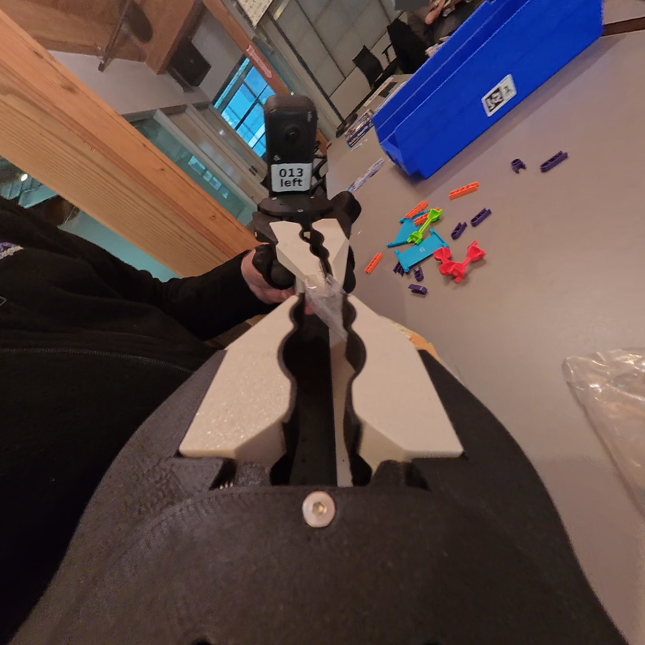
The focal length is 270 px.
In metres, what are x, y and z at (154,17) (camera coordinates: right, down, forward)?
(-2.296, -4.154, 3.688)

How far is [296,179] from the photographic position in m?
0.275

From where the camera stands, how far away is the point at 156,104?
3.577 m

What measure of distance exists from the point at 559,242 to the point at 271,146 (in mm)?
271

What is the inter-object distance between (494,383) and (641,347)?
8.3 cm

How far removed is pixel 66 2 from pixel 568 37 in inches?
193.32

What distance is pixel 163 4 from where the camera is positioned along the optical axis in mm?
3619

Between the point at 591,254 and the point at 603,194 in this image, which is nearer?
the point at 591,254

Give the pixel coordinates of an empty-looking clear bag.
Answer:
(610, 391)

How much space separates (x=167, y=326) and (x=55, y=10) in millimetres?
4793

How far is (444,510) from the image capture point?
0.162 ft

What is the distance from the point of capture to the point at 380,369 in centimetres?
8.6

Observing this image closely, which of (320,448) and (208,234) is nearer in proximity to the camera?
(320,448)

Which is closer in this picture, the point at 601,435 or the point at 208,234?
the point at 601,435

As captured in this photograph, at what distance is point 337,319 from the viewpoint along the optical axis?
154mm

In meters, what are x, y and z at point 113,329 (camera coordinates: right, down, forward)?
(-0.231, 0.008, 0.299)

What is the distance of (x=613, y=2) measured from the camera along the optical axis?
387 mm

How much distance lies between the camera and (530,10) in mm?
339
